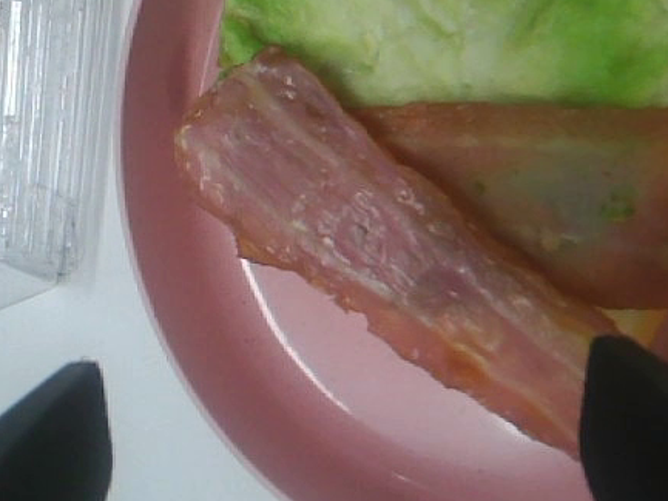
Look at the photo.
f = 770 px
Question: Estimate how far the spot at (517, 181) lies from the spot at (367, 117) in the physical scene.
Answer: 41 mm

Question: Which one's further back, the spot at (625, 324) or the spot at (641, 446)?
Answer: the spot at (625, 324)

Question: In this picture, how far from the camera is the spot at (664, 13)?
Answer: 153 mm

Question: depth of the spot at (367, 117)
Answer: 188 mm

